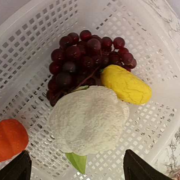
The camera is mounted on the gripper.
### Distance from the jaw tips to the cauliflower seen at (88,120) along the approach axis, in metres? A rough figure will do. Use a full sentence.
The remaining forward travel before the fingers are even with the cauliflower seen at (88,120) is 0.05 metres.

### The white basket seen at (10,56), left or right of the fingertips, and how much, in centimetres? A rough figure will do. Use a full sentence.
The sideways correction needed to align the end effector with the white basket seen at (10,56) is 9 centimetres left.

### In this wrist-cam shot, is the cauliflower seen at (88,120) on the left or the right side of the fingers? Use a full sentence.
To bring the tool in line with the cauliflower seen at (88,120), nudge it right.

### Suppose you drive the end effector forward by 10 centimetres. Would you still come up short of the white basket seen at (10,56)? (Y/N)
N

